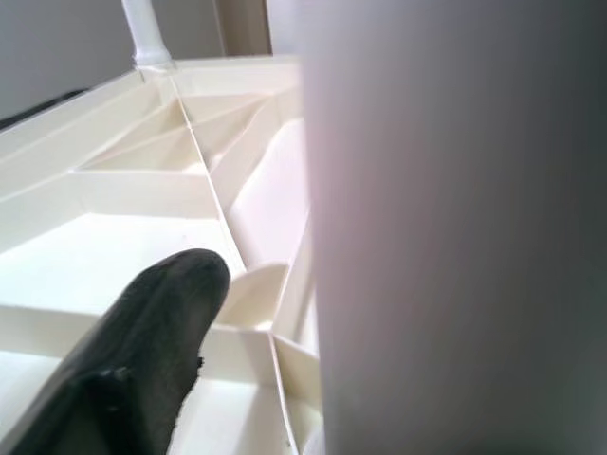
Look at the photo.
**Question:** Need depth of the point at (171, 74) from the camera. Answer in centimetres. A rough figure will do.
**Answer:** 36 centimetres.

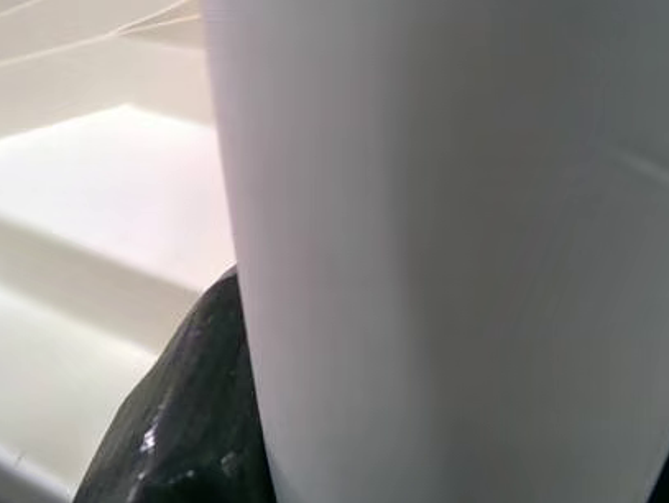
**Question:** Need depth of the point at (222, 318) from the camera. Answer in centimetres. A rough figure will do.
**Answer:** 7 centimetres.

